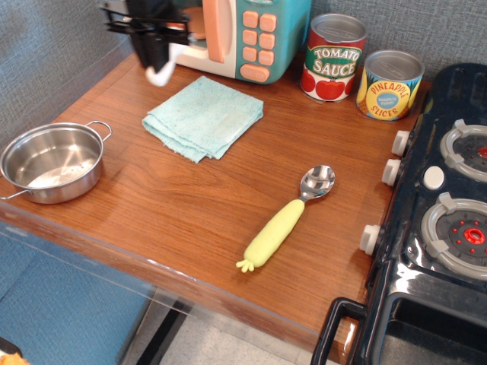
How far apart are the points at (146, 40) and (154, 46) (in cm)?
2.2
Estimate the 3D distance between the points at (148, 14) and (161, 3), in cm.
2.0
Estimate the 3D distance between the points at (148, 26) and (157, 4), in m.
0.035
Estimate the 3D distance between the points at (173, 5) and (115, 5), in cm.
6.3
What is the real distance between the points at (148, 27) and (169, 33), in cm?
2.7
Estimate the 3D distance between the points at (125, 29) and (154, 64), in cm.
4.8
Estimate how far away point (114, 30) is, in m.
0.493
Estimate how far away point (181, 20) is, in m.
0.447
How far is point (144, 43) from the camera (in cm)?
48.4
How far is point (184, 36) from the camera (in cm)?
46.0
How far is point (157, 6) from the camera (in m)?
0.452
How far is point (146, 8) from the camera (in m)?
0.444
